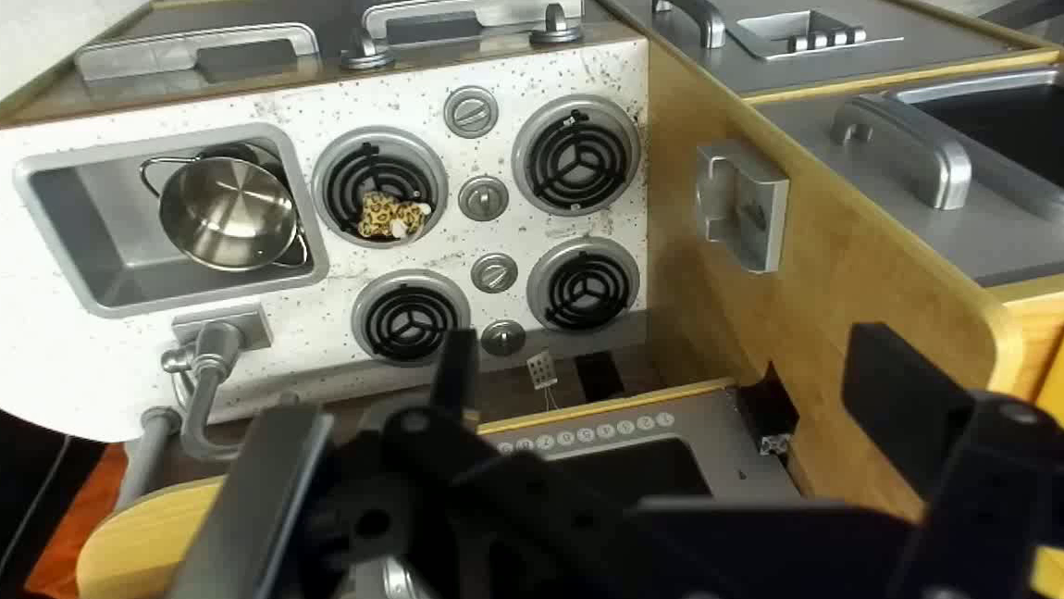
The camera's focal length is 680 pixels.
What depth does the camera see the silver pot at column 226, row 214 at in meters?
0.685 m
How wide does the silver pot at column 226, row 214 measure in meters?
0.130 m
